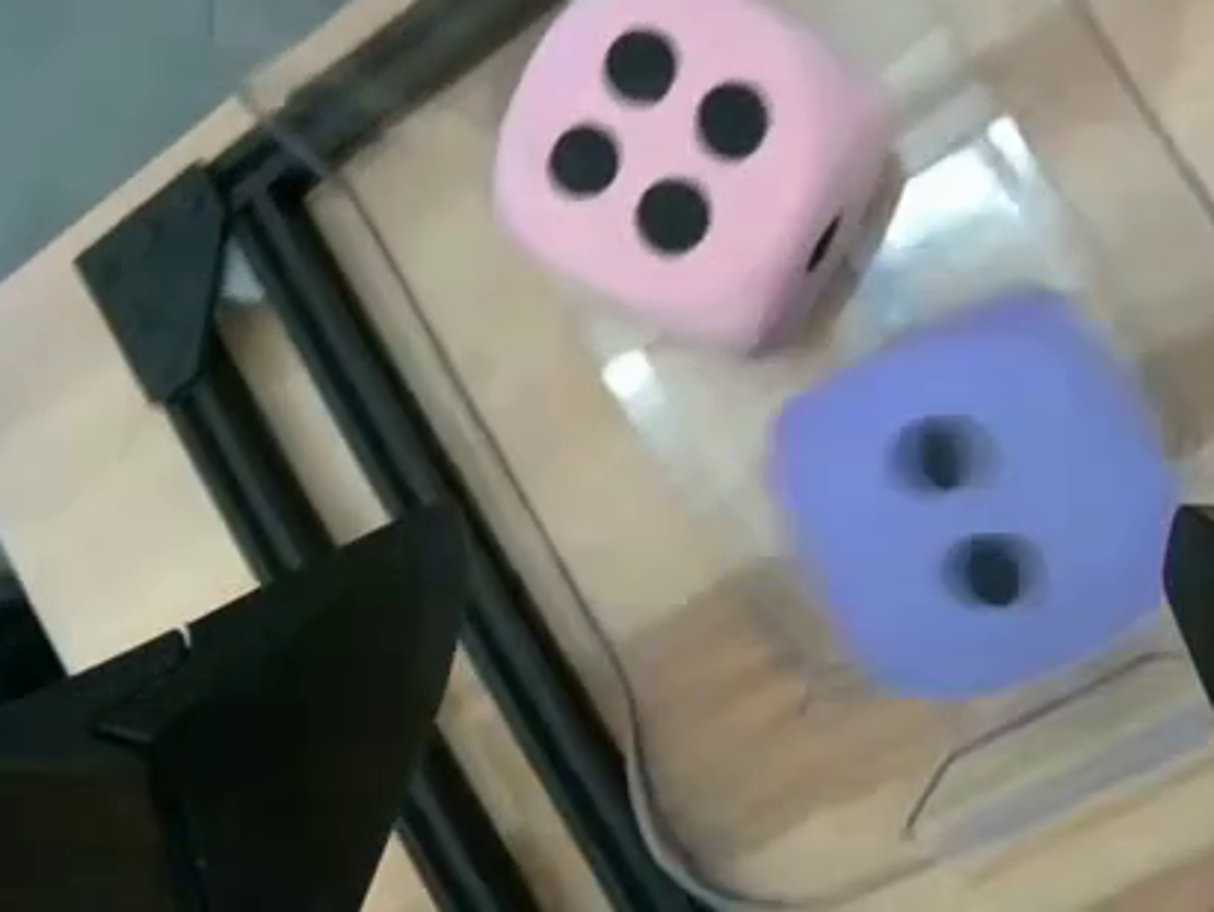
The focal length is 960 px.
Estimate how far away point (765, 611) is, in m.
0.304
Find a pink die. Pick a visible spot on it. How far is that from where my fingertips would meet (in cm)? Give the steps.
Where the fingertips would meet: pixel (829, 556), depth ≈ 11.0 cm
Pink die: pixel (691, 116), depth ≈ 21.5 cm
Forward = object depth − fingertip depth = 21.5 − 11.0 = 10.5 cm
Right of the fingertips ≈ -2.1 cm
Down from the fingertips ≈ -8.0 cm
Total distance = √(forward² + right² + down²) = √(10.5² + (-2.1)² + (-8.0)²) = 13.4 cm
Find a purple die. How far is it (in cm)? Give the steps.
Position in the image: (972, 498)
Opposite edges: (814, 599), (1150, 412)
Apparent span = √((1150 − 814)² + (599 − 412)²) = 385 px
Physical span ≈ 8.5 cm
Depth = focal length × physical span / apparent span = 960 × 8.5 / 385 = 21.2 cm
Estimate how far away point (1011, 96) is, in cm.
28.4
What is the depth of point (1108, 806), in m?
0.284
